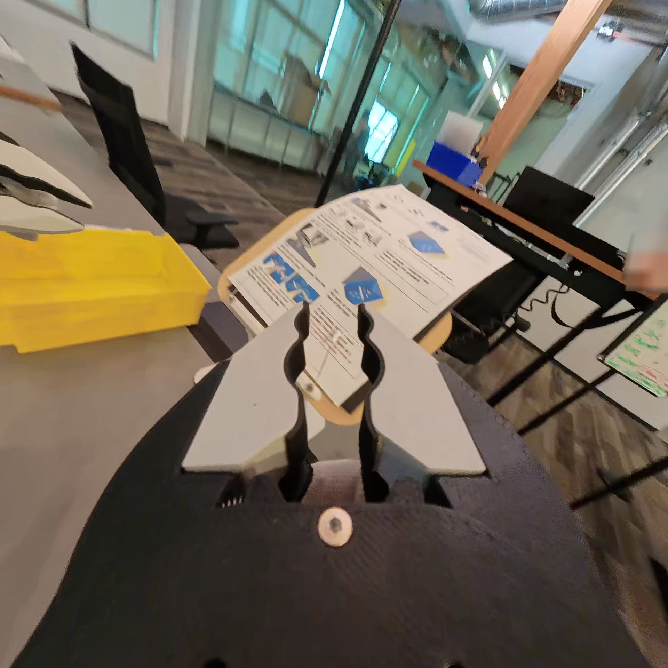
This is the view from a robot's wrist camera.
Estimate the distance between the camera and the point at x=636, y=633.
1.30 m
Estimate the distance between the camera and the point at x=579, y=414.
2.90 m
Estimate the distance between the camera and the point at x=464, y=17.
2.86 m
